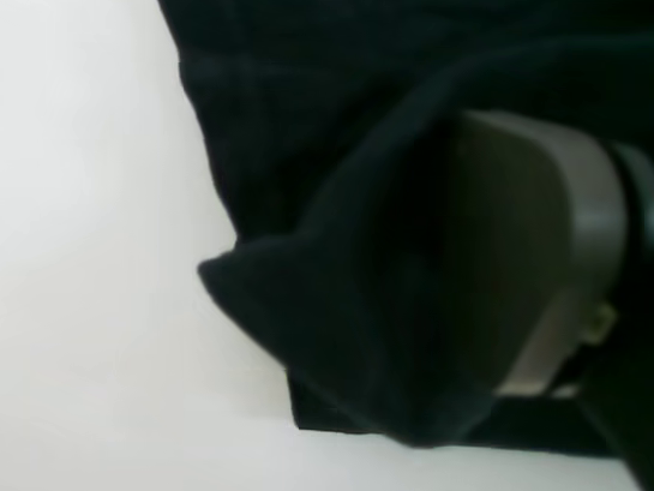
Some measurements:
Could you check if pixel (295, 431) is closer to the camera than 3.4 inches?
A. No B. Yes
A. No
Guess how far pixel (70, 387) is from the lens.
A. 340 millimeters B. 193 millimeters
B. 193 millimeters
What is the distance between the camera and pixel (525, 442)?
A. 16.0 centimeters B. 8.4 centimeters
A. 16.0 centimeters
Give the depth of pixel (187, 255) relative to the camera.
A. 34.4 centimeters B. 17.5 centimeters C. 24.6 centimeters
B. 17.5 centimeters
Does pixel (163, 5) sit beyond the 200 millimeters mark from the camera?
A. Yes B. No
B. No
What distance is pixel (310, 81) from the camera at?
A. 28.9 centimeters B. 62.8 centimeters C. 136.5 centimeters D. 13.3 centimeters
D. 13.3 centimeters
